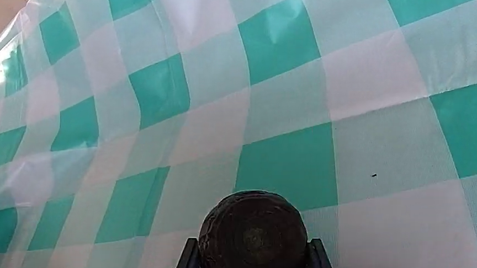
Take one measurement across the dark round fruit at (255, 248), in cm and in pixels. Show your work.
True size ≈ 3.6 cm
Endpoints: (199, 246), (306, 251)
Size in pixels = sqrt((306 - 199)^2 + (251 - 246)^2) = 107 px
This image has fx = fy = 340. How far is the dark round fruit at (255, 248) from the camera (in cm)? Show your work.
Distance from the camera = focal length * true size / size in pixels = 340 * 3.6 / 107 = 11.4 cm
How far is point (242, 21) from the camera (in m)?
0.250
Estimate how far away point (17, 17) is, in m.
0.333
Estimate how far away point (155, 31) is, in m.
0.278
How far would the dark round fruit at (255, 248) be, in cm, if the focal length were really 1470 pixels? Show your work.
Distance from the camera = focal length * true size / size in pixels = 1470 * 3.6 / 107 = 49.5 cm
